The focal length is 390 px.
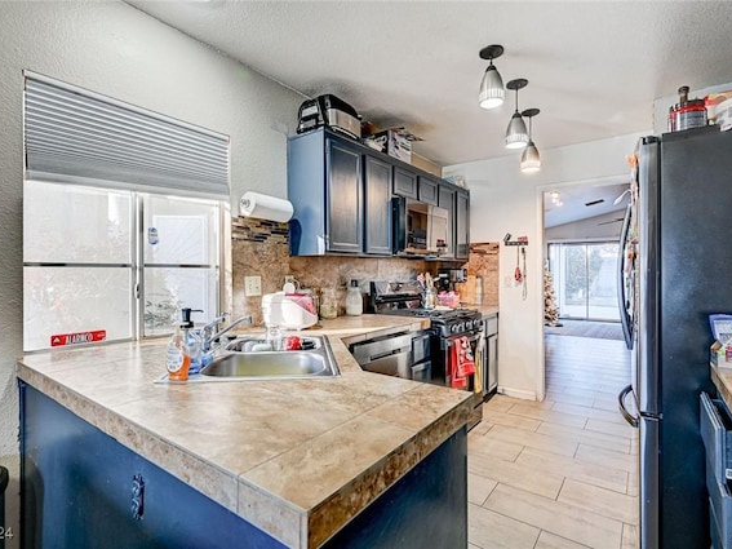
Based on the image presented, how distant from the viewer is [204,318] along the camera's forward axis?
217 cm

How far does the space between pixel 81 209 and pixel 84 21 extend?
82 cm

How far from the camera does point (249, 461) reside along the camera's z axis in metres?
0.70

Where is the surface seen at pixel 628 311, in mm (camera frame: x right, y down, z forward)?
(1302, 186, 1962)

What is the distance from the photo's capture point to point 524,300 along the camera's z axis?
4.05 m

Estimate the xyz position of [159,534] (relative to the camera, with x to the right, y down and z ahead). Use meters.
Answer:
(-0.48, 0.60, 0.88)

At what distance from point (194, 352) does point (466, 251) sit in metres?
3.46

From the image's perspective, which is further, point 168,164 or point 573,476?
point 573,476

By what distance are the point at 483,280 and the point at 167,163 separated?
3408 mm

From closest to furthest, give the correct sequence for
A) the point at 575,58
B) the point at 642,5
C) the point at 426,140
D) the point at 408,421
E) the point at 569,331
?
the point at 408,421, the point at 642,5, the point at 575,58, the point at 426,140, the point at 569,331

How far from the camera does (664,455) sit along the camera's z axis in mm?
1526

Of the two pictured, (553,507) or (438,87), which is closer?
(553,507)

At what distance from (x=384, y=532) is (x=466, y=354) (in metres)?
2.45

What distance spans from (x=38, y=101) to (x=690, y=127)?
2674 mm

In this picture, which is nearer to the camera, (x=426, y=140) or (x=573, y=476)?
(x=573, y=476)

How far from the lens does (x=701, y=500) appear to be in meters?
1.46

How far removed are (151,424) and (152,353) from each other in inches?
34.3

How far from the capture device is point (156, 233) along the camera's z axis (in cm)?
198

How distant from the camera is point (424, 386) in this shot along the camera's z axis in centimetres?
116

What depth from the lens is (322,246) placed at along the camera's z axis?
2.51 meters

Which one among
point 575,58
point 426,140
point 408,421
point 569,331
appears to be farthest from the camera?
point 569,331

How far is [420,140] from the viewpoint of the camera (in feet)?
11.7

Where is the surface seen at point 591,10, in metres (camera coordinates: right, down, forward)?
(1.08, -1.26, 1.89)
